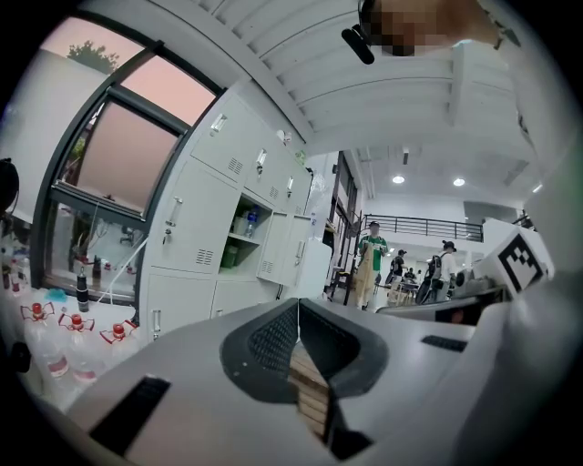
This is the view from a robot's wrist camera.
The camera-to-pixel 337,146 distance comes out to 5.4 ft.
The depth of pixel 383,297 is 12.7 ft.
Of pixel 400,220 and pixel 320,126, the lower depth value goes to pixel 320,126.
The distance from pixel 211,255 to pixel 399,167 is 21.1 ft.
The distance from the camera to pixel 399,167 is 14.1 ft.
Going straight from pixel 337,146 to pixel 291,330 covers 6.8 ft.
